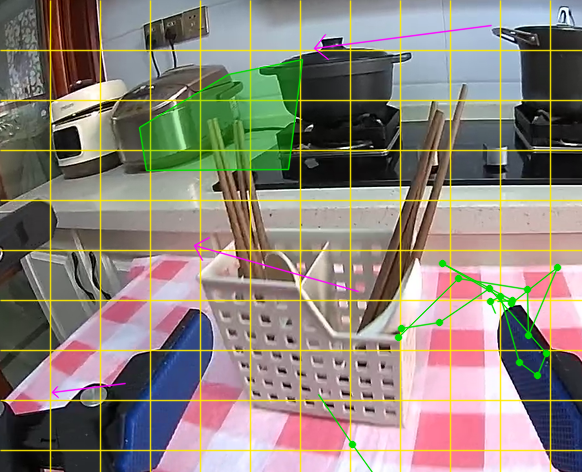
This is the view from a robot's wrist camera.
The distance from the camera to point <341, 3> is 36.0in.
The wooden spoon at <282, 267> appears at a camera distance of 10.8in.
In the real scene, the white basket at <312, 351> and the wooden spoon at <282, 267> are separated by 2.6in, point to point.
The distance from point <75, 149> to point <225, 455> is 37.3in.
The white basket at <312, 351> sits 11.1in from the camera.
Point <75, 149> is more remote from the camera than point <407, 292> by 27.3in.
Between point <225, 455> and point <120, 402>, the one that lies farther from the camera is point <225, 455>.
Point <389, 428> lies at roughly 11.8in from the camera.
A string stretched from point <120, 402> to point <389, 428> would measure 10.8in.
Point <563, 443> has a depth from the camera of 2.6in.
